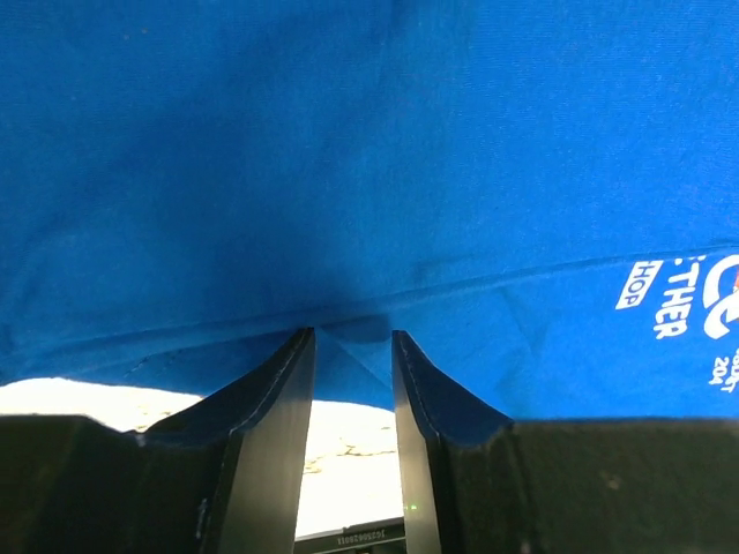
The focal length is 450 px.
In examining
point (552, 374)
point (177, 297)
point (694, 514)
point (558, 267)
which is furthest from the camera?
point (552, 374)

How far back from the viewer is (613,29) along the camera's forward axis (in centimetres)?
11.3

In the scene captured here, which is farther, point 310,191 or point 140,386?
point 140,386

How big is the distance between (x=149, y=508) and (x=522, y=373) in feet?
0.597

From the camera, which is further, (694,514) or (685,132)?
(685,132)

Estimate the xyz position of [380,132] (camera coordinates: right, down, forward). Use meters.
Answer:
(0.002, -0.039, 0.116)

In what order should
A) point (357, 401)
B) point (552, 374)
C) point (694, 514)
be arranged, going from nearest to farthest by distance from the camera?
point (694, 514) < point (357, 401) < point (552, 374)

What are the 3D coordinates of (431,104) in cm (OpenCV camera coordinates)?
(1.5, -4.5, 11.5)

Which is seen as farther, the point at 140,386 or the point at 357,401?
the point at 357,401

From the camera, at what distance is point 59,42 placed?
0.090 metres

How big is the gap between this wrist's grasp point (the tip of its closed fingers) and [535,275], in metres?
0.069

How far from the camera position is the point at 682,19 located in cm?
11.4

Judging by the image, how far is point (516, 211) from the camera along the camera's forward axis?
0.142 metres

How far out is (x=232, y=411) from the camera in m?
0.081

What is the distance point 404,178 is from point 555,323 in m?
0.101

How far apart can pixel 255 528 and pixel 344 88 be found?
93 mm

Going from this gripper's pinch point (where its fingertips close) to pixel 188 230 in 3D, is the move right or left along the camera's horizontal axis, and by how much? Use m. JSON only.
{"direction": "left", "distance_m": 0.042}

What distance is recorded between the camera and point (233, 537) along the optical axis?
6.6 centimetres

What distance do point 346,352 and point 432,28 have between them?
10.6 cm

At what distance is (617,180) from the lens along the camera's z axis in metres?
0.144

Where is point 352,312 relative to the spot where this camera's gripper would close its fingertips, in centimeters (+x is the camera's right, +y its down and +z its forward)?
(0.0, -0.9, 0.1)

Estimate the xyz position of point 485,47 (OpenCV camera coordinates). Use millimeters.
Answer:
(27, -57, 109)

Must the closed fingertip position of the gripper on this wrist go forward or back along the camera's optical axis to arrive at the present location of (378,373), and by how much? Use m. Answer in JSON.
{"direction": "forward", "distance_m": 0.028}

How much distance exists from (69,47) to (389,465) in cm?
23.1

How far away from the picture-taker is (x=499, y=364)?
0.192m

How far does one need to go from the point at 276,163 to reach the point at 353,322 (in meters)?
0.061

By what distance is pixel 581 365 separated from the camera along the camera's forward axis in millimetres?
212
